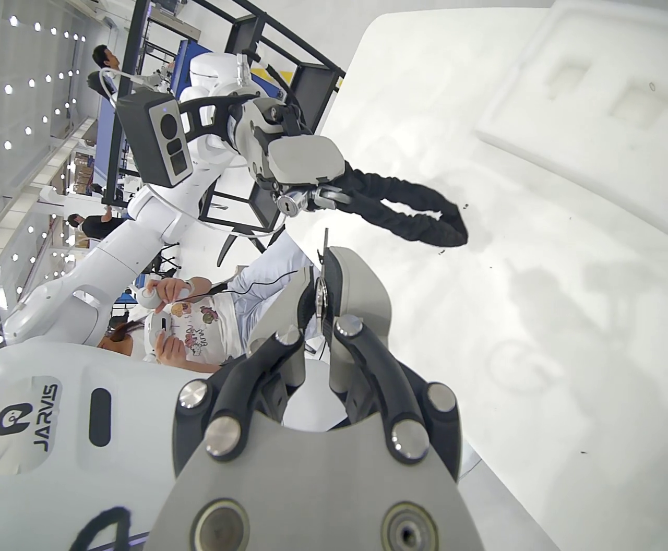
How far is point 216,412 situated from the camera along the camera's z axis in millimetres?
60

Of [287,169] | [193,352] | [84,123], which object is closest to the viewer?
[287,169]

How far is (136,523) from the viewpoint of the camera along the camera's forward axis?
0.22m

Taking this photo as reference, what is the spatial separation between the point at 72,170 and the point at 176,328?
20.227 feet

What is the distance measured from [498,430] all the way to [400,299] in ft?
0.82

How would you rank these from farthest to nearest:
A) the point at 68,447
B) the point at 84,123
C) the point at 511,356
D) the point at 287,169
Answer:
the point at 84,123
the point at 511,356
the point at 68,447
the point at 287,169

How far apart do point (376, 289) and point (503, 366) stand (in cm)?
37.0

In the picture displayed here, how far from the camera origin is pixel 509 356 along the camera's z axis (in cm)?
34.3

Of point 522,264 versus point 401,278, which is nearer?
point 522,264

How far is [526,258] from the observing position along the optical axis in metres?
0.34

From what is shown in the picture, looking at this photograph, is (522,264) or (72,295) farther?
(72,295)

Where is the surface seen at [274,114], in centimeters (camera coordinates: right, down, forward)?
(-4.2, -12.1, 19.8)

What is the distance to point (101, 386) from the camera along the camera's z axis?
0.957 feet

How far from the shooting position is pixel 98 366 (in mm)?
308

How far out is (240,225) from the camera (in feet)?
3.61

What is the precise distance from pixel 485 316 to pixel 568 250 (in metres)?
0.14

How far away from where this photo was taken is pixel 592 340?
27.8cm

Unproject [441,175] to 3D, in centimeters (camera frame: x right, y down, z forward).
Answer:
(20.9, -16.0, 44.2)

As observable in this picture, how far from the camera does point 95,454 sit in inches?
9.46

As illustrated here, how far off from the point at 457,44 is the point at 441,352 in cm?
55.9

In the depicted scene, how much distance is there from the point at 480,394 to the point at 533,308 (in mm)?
152

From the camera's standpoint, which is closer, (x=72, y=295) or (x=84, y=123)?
(x=72, y=295)

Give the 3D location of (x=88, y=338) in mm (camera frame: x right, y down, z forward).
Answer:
(-398, 125, 397)
